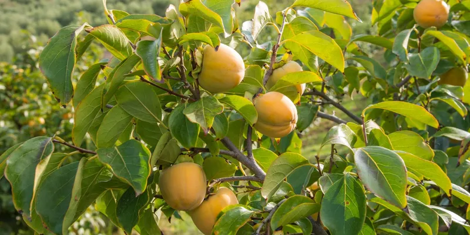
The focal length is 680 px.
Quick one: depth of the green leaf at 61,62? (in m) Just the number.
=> 0.959
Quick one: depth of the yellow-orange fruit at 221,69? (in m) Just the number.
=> 1.009
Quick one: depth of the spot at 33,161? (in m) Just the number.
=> 0.946
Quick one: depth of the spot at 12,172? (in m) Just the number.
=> 0.929
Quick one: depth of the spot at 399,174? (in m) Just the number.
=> 0.930
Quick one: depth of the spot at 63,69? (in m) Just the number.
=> 0.962
